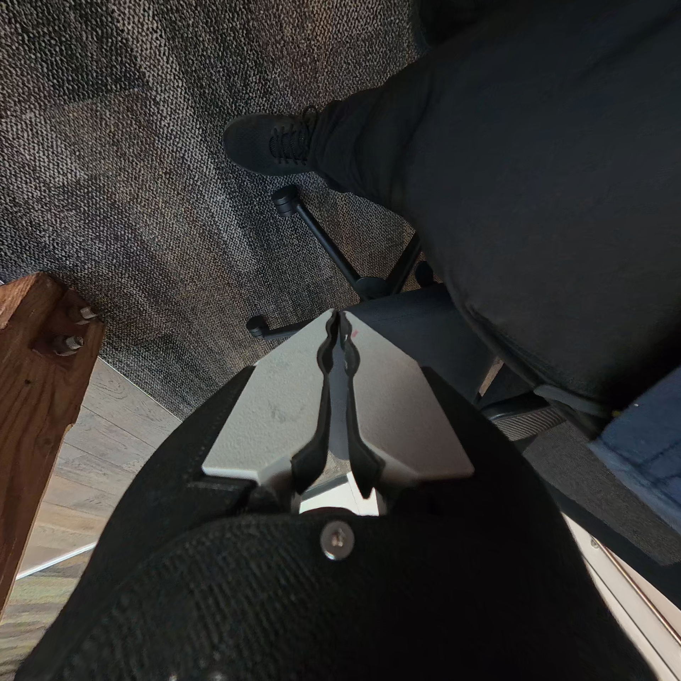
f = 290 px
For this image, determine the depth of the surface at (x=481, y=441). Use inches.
2.8in
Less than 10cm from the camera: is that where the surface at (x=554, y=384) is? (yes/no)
no
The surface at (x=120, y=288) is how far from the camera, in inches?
27.9in
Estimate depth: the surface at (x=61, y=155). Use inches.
20.6in
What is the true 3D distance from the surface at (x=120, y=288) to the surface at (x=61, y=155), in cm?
28.3cm
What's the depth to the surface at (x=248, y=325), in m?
0.889m
